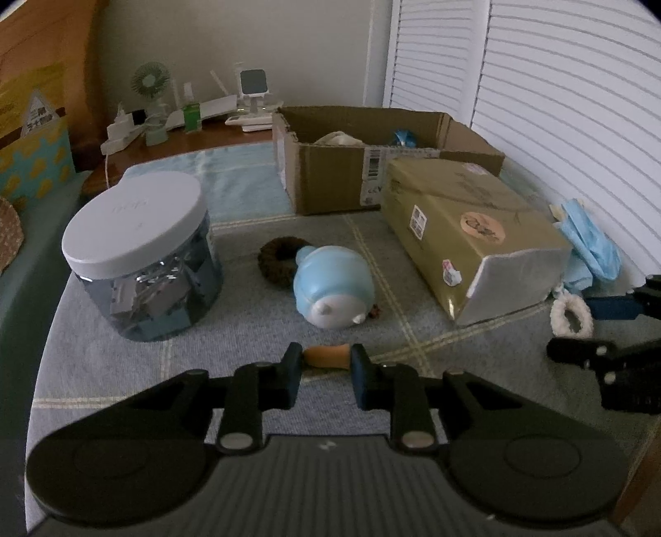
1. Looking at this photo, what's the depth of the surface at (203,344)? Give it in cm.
17.2
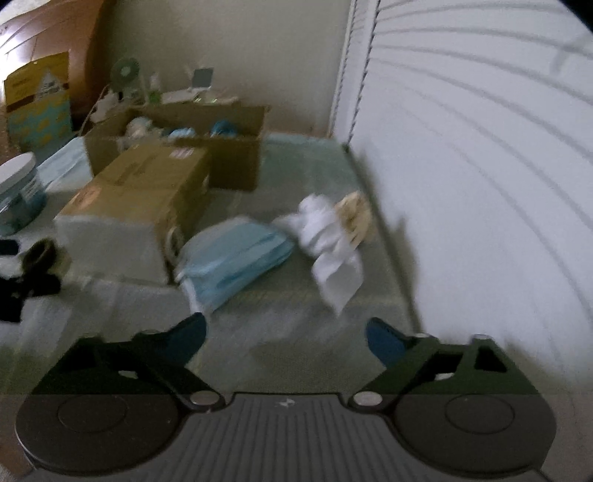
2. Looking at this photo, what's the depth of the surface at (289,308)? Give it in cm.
19.2
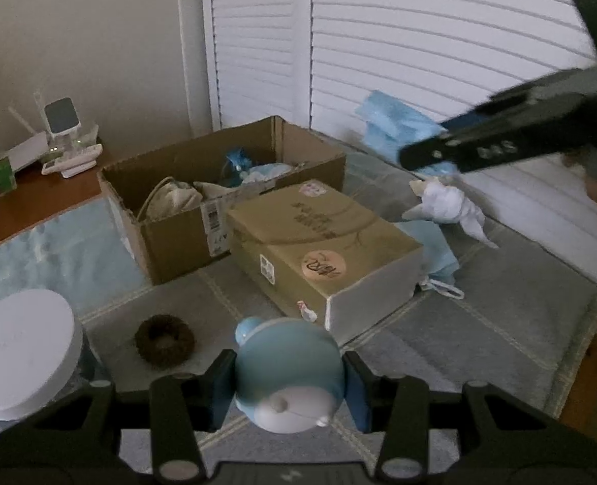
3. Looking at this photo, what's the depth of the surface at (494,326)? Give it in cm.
27.8
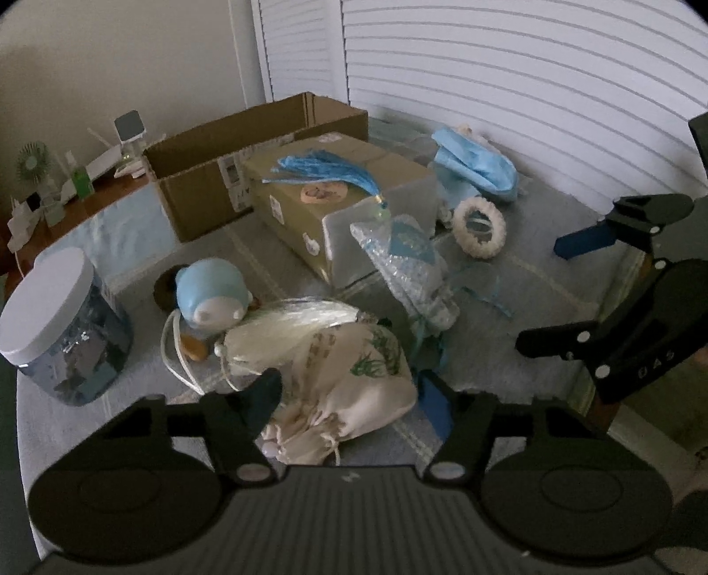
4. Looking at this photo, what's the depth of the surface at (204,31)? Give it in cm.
63.7
